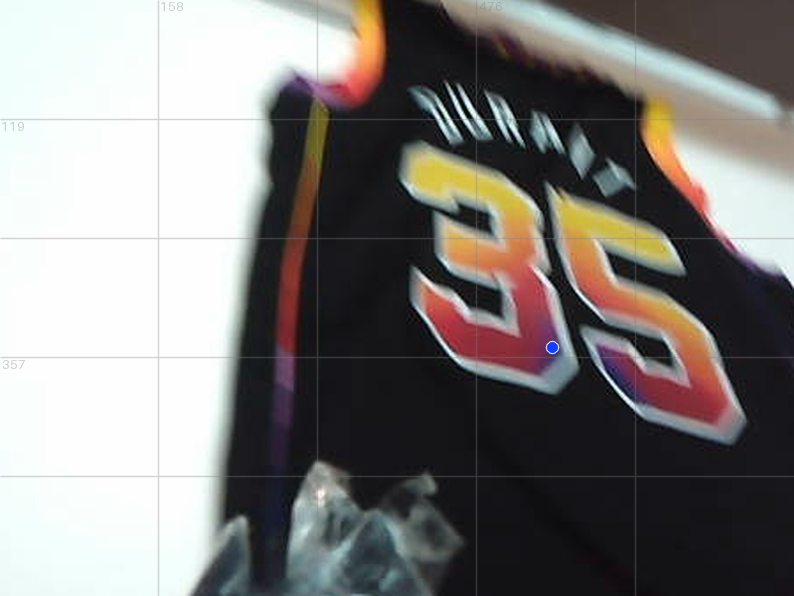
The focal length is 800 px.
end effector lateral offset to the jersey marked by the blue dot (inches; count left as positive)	-4.9
